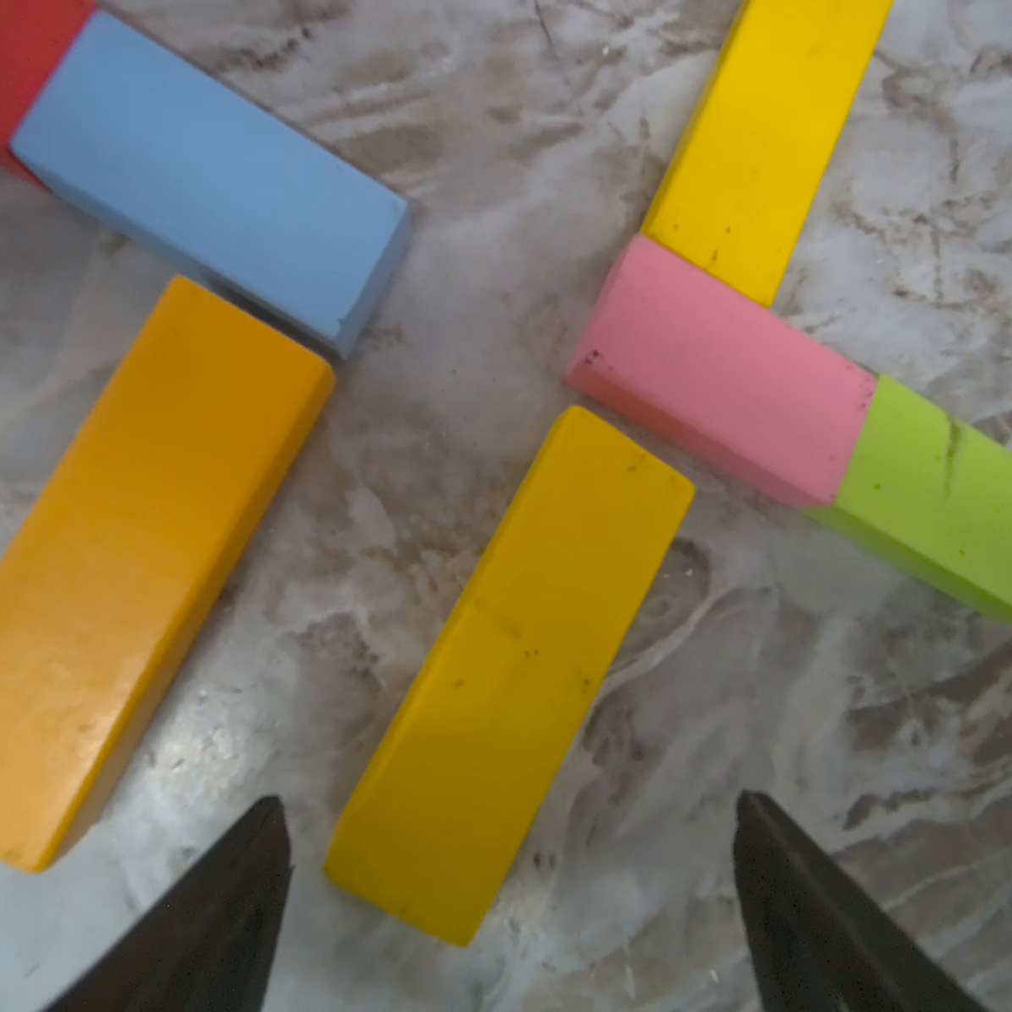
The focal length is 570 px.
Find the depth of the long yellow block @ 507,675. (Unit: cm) Roughly 10.3 cm.
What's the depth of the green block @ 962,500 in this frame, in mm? 122 mm from the camera.
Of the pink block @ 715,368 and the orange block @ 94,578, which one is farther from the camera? I'd go with the pink block.
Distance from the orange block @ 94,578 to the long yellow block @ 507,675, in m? 0.070 m
